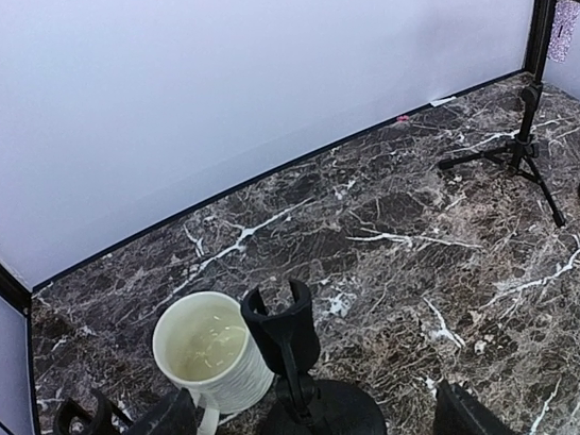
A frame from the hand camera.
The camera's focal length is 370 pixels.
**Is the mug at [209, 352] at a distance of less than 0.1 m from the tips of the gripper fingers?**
No.

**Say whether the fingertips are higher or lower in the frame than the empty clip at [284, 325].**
Lower.

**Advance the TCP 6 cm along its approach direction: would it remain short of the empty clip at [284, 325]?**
Yes.

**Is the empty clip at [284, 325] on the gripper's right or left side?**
left

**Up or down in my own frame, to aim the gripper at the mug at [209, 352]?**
Down.

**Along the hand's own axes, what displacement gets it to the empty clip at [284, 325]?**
Left 0.015 m, down 0.041 m, forward 0.082 m.

